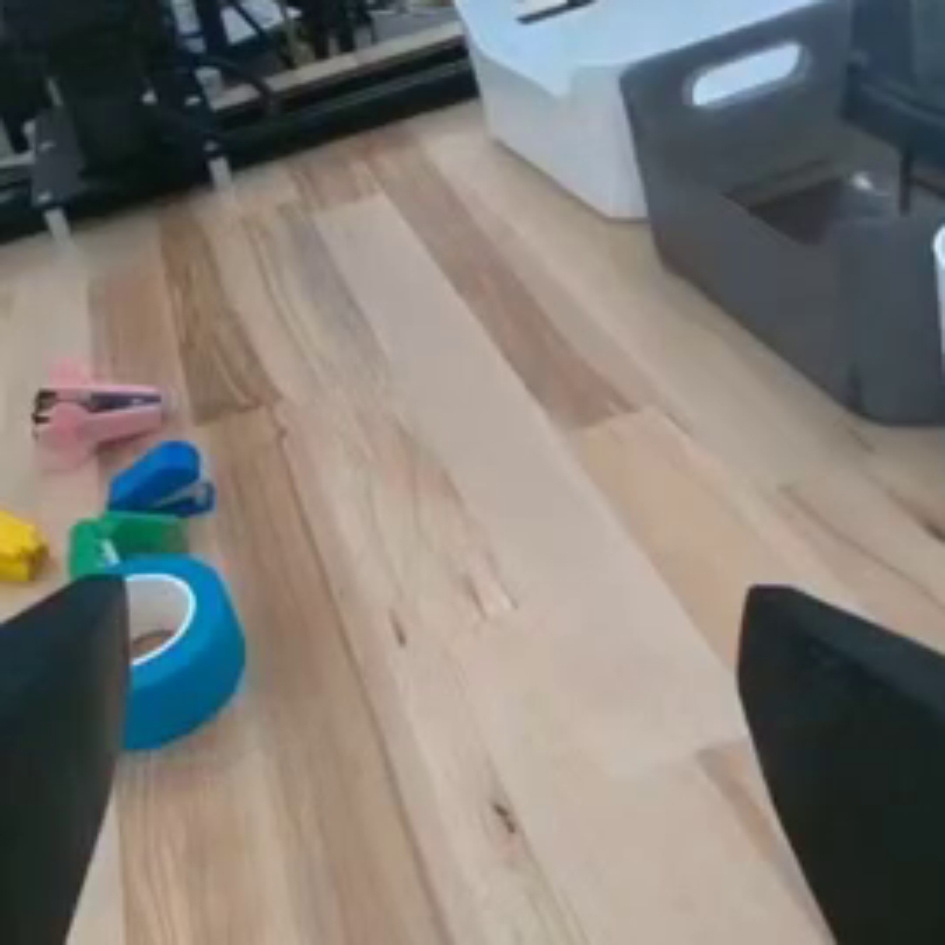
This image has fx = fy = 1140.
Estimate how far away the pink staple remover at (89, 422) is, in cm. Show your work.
Physical size ~ 4.6 cm
Edge pixels: (36, 408), (137, 435)
Size in pixels = sqrt((137 - 36)**2 + (435 - 408)**2) = 105 px
Distance = focal length * physical size / size in pixels = 1140 * 4.6 / 105 = 49.9 cm
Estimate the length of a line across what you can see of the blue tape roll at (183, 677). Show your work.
Physical size ~ 5.7 cm
Edge pixels: (175, 559), (186, 734)
Size in pixels = sqrt((186 - 175)**2 + (734 - 559)**2) = 175 px
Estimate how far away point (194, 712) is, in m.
0.340
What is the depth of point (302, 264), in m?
0.596
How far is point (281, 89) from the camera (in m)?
0.782
